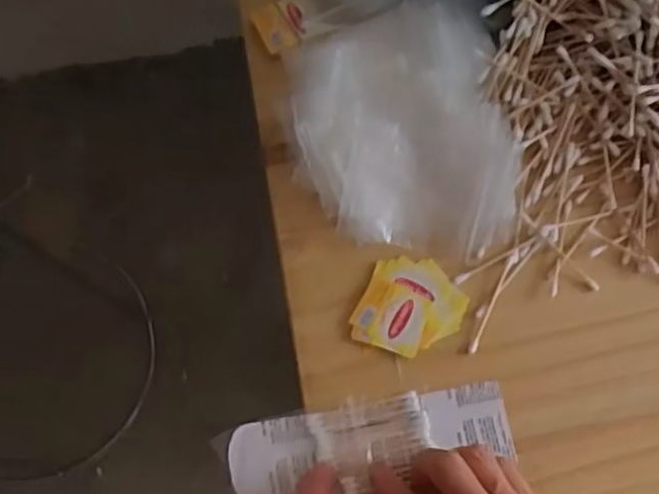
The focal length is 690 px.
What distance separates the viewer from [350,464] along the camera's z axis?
16.40 inches

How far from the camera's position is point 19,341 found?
3.066 ft

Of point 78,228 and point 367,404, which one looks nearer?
point 367,404

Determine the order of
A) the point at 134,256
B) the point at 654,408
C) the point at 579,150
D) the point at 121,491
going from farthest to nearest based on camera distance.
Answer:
the point at 134,256, the point at 121,491, the point at 579,150, the point at 654,408

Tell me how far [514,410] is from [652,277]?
0.416 feet

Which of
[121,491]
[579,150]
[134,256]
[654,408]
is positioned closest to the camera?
[654,408]

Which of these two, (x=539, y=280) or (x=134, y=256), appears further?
(x=134, y=256)

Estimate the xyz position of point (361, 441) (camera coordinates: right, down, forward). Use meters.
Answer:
(0.020, 0.121, 0.420)

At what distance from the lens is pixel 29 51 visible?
1001 mm

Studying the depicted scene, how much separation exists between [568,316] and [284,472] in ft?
0.68

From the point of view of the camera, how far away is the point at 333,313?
45.3 centimetres

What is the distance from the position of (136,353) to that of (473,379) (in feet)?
2.06

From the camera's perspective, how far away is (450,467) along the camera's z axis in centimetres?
36.6

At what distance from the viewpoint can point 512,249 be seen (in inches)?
17.96

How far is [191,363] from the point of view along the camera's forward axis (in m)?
0.95

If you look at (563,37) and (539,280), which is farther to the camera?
(563,37)

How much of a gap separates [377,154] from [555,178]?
124 millimetres

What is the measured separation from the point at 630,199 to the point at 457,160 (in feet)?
0.40

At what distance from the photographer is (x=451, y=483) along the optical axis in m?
0.36

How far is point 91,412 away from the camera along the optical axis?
917 mm

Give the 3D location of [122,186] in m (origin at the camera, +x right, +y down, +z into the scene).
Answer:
(-0.298, -0.085, 1.032)

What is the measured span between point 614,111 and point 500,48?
0.290 feet

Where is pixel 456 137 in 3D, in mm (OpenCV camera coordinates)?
(83, -71, 454)
